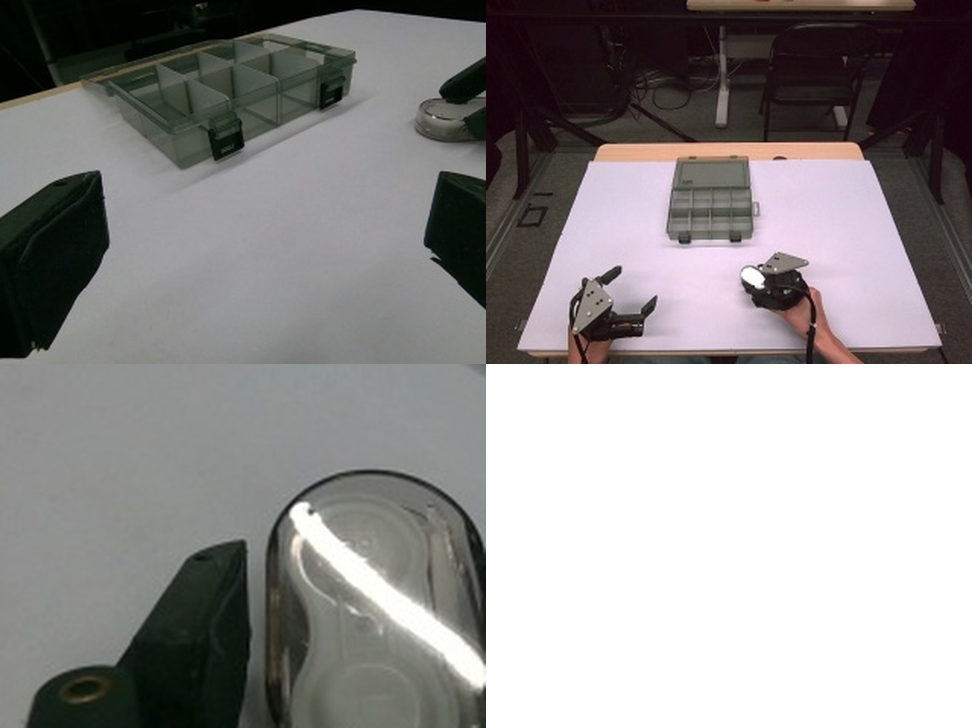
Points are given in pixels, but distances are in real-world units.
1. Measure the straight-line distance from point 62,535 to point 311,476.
Approx. 5.8 cm
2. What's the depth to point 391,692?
Approx. 8.7 cm
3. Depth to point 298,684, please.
Approx. 9.1 cm
